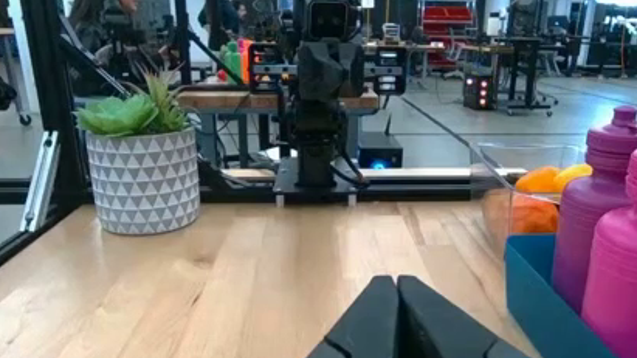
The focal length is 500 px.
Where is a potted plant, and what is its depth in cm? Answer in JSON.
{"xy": [140, 130], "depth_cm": 60.5}
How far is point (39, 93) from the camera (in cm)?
67.7
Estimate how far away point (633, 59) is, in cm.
569.1
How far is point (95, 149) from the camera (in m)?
0.60
